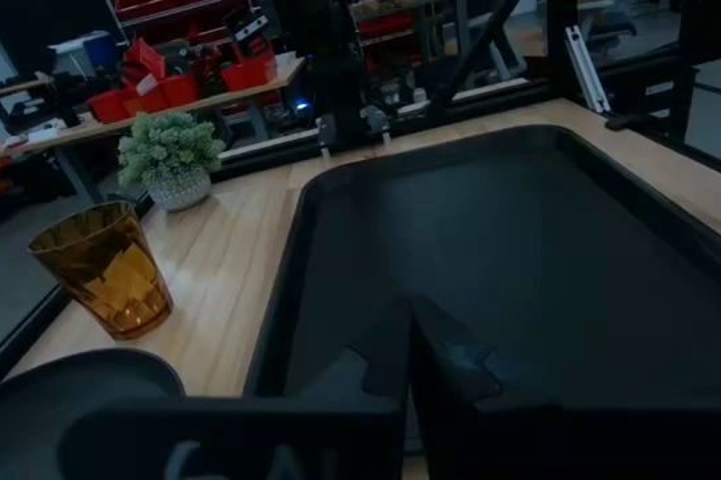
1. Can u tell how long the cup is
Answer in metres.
0.129 m
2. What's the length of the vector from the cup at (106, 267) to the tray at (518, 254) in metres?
0.363 m
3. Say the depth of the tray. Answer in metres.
0.385 m
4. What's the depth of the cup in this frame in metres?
0.374 m
